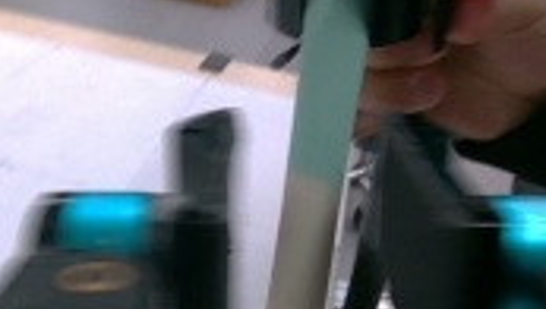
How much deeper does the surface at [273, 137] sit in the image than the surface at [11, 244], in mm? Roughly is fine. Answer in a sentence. The additional distance from the camera to the surface at [273, 137], beyond the surface at [11, 244], is 156mm.
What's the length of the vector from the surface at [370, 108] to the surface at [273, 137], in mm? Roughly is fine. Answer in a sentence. Measured point to point, the surface at [370, 108] and the surface at [273, 137] are 246mm apart.
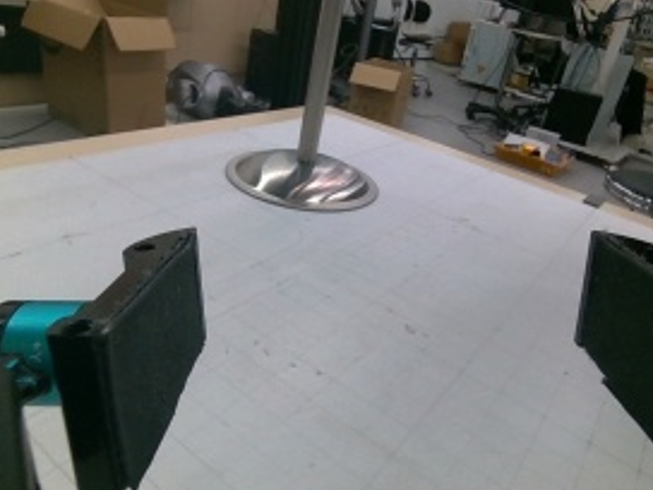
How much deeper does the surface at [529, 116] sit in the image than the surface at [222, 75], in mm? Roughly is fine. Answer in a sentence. The additional distance from the camera to the surface at [529, 116], beyond the surface at [222, 75], is 944mm.
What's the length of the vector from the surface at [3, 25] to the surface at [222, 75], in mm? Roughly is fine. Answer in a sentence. Measured point to point, the surface at [3, 25] and the surface at [222, 75] are 948mm apart.
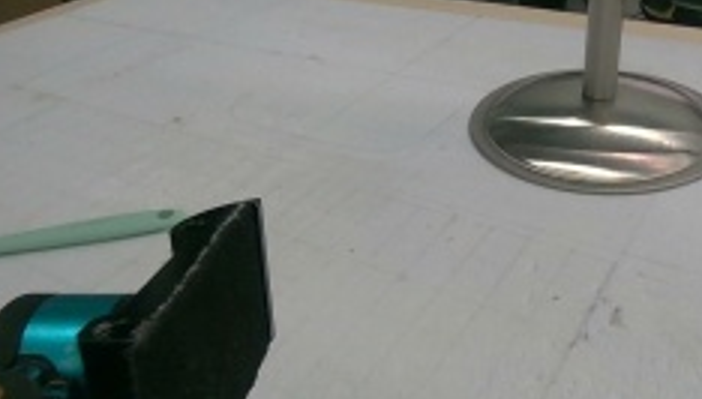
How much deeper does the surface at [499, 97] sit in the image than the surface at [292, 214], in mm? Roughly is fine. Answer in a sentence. The additional distance from the camera to the surface at [499, 97], beyond the surface at [292, 214], is 73mm.
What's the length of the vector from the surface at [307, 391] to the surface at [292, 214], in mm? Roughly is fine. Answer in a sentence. Measured point to point, the surface at [307, 391] and the surface at [292, 214] are 113mm apart.
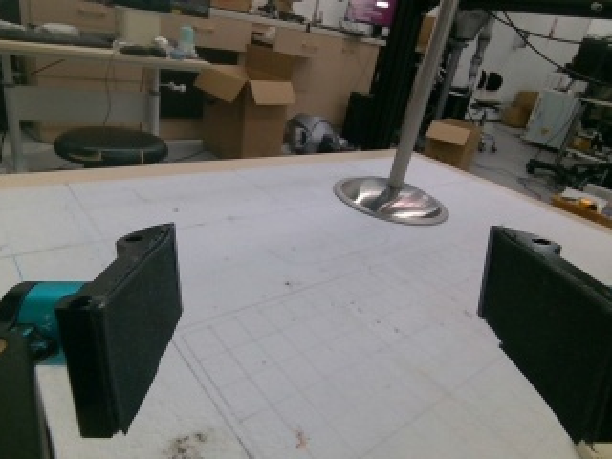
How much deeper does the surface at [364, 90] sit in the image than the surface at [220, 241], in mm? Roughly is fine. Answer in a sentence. The additional distance from the camera to the surface at [364, 90], beyond the surface at [220, 241], is 3193mm.
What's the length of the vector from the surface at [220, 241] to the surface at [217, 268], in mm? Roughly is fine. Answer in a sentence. Measured point to point, the surface at [220, 241] and the surface at [217, 268] are 44mm apart.
